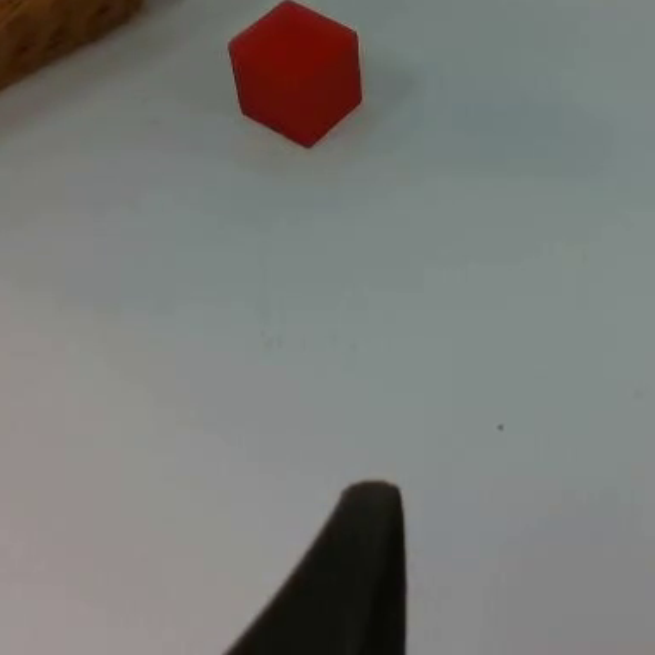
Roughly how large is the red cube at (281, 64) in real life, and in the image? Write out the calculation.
Physical span ≈ 7.6 cm
Opposite edges: (232, 39), (358, 103)
Apparent span = √((358 − 232)² + (103 − 39)²) = 141 px
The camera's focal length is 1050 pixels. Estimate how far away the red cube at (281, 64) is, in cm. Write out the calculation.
Depth = focal length × physical span ÷ apparent span = 1050 × 7.6 ÷ 141 = 56.6 cm
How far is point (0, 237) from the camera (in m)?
0.52
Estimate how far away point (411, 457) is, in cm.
43.7
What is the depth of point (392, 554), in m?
0.10
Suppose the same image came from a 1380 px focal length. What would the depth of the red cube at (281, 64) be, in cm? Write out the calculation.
Depth = focal length × physical span ÷ apparent span = 1380 × 7.6 ÷ 141 = 74.4 cm
